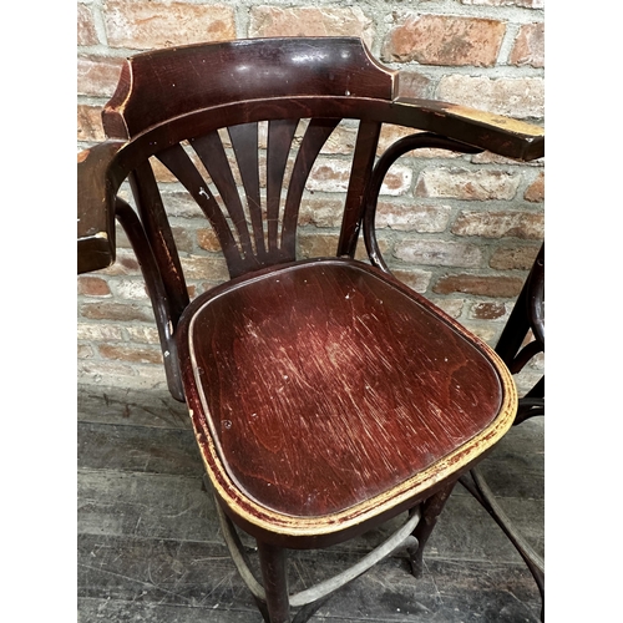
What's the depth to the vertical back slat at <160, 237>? About 102.3 cm.
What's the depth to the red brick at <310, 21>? About 114.5 cm.
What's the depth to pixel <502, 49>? About 116.2 cm.
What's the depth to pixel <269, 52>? About 102.8 cm.
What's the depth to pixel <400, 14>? About 113.2 cm.
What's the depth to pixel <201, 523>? About 138.1 cm.
